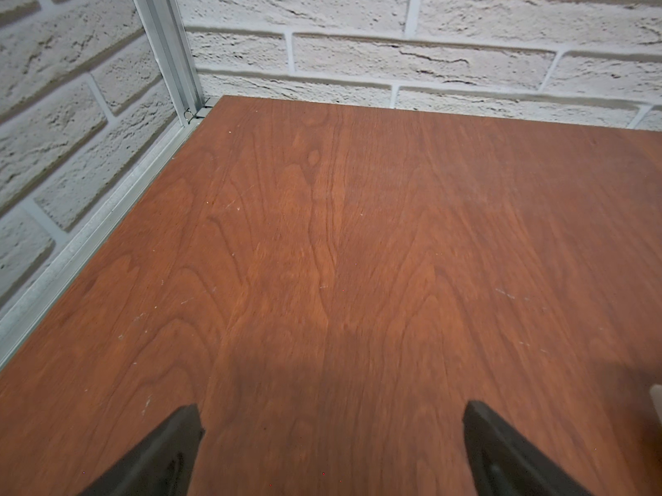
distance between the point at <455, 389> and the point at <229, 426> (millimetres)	128
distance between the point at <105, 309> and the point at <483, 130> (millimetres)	412
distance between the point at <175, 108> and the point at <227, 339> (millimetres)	352
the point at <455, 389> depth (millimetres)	160
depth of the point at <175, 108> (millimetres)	392
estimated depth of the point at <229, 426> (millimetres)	147
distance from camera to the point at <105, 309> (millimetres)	190
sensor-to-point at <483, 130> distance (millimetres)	344
